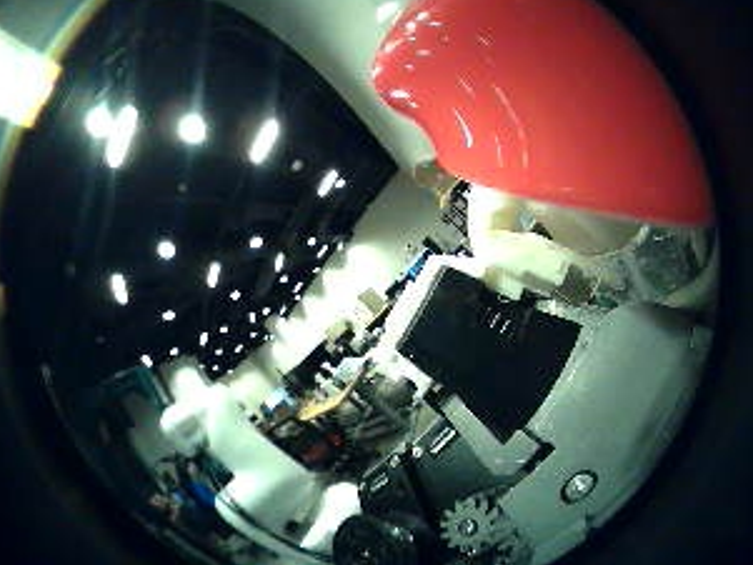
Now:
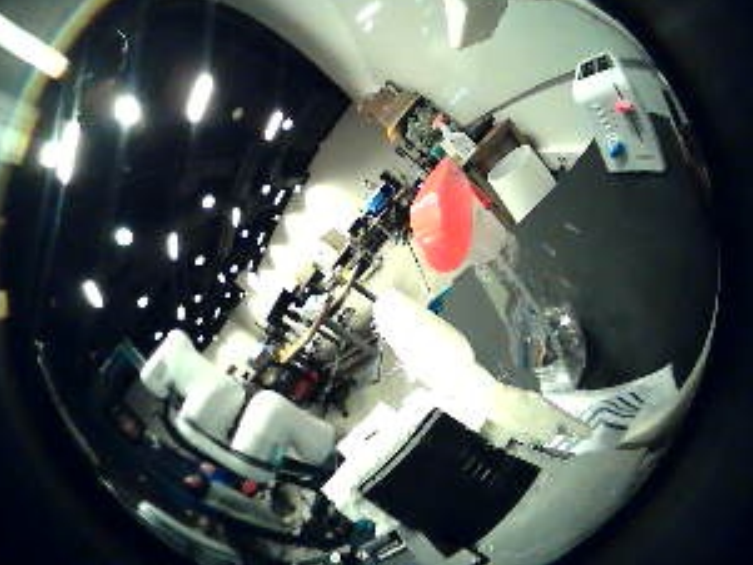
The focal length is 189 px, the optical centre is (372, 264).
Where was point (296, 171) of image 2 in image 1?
[342, 229]
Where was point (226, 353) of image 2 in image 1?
[237, 391]
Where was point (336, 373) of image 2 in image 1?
[356, 442]
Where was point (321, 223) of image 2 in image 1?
[360, 283]
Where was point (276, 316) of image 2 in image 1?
[304, 368]
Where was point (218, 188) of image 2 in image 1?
[267, 231]
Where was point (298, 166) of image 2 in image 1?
[345, 224]
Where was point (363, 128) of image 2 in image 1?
[409, 195]
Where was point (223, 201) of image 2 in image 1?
[270, 244]
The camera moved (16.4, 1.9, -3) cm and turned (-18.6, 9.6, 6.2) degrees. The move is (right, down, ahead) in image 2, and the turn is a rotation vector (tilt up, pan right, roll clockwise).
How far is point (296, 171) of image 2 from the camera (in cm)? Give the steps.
In image 1: (342, 229)
Lens distortion: too large to triangulate
Depth by eye ≈ 553.1 cm
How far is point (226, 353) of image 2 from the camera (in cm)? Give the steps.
In image 1: (237, 391)
Lens distortion: too large to triangulate
Depth by eye ≈ 561.8 cm
